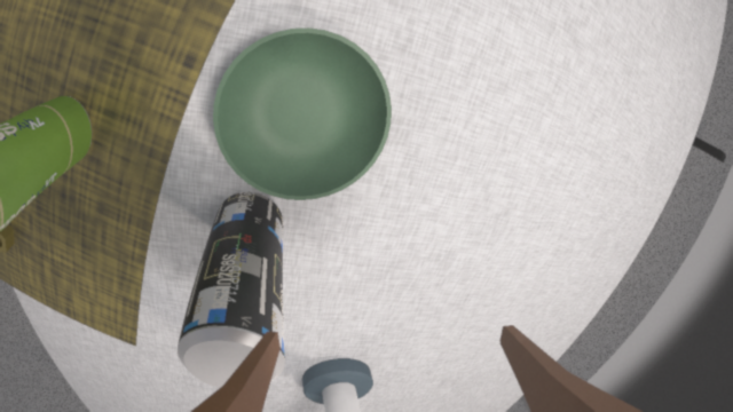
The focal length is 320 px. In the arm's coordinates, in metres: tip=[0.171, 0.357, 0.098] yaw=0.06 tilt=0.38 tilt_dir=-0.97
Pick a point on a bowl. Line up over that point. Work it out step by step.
Bowl: pixel (302, 113)
Spot straight below the gripper: (340, 180)
Gap right in the picture ~ -0.024 m
Gap up in the picture ~ 0.055 m
Picture right, in the arm's axes = (cos(yaw), sin(yaw)) = (cos(0.06), sin(0.06)) = (0.998, 0.060)
Picture up, in the arm's axes = (-sin(yaw), cos(yaw)) = (-0.060, 0.998)
Move = gap right * picture right + gap up * picture up = -0.024 * (0.998, 0.060) + 0.055 * (-0.060, 0.998) = (-0.027, 0.053) m
Target = tip + move = (0.171, 0.357) + (-0.027, 0.053) = (0.144, 0.410) m
Length of the move = sqrt((-0.027)**2 + 0.053**2) = 0.059 m
Lined up before moving (within 0.02 m)? 0.059 >= 0.02, so no
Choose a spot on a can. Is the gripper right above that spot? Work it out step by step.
Can: pixel (235, 290)
Spot straight below the gripper: (340, 180)
Gap right in the picture ~ -0.065 m
Gap up in the picture ~ 0.000 m
Picture right, in the arm's axes = (cos(yaw), sin(yaw)) = (cos(0.06), sin(0.06)) = (0.998, 0.060)
Picture up, in the arm's axes = (-sin(yaw), cos(yaw)) = (-0.060, 0.998)
Move = gap right * picture right + gap up * picture up = -0.065 * (0.998, 0.060) + 0.000 * (-0.060, 0.998) = (-0.065, -0.004) m
Target = tip + move = (0.171, 0.357) + (-0.065, -0.004) = (0.106, 0.353) m
Length of the move = sqrt((-0.065)**2 + (-0.004)**2) = 0.065 m
Lined up (within 0.02 m)? 0.065 >= 0.02, so no
